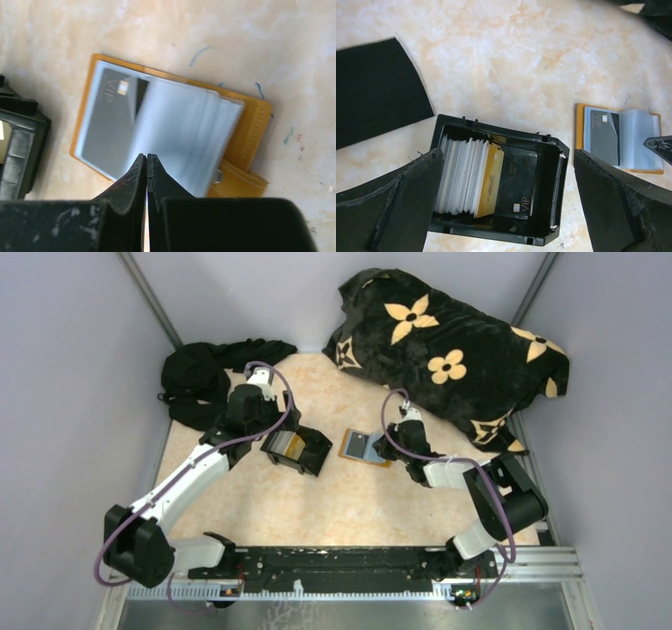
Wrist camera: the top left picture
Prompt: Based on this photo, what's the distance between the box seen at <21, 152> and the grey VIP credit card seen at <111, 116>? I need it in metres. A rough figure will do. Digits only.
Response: 0.11

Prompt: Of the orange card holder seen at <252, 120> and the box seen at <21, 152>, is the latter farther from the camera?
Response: Yes.

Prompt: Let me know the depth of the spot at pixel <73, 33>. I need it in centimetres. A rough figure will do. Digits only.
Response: 23

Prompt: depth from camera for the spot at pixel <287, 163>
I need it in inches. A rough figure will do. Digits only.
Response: 5

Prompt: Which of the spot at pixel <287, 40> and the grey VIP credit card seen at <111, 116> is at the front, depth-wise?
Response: spot at pixel <287, 40>

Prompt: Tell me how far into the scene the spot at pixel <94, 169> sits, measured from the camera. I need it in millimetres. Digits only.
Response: 202

